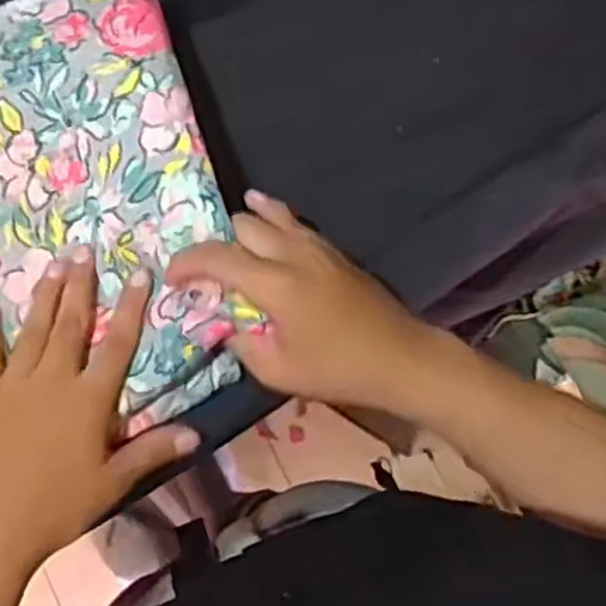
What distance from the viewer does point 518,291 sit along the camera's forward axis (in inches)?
23.30

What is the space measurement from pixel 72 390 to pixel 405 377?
16.3 cm

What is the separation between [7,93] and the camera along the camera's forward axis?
405mm

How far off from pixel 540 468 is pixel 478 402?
1.57 inches

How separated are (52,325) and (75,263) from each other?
0.119 feet

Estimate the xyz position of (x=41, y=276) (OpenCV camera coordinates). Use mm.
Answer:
(-143, -15, 425)

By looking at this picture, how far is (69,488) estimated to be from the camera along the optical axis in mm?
386

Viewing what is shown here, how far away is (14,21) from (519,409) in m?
0.33

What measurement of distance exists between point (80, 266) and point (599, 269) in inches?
20.47

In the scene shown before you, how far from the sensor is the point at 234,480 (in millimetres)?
1300

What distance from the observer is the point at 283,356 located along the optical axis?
39.6 centimetres

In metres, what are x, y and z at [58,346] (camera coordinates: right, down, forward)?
(-0.127, 0.022, 0.405)

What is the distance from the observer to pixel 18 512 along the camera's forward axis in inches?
14.61

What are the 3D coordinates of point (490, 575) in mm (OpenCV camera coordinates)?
(69, 103, 335)

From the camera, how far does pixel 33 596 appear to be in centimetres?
119.6

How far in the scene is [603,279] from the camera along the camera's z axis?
77.9cm

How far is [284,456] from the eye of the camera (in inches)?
52.41
